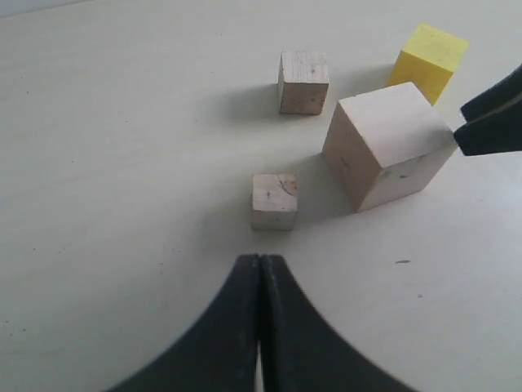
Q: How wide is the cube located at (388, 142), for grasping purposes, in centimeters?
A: about 11.3cm
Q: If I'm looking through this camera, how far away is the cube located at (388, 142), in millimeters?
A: about 342mm
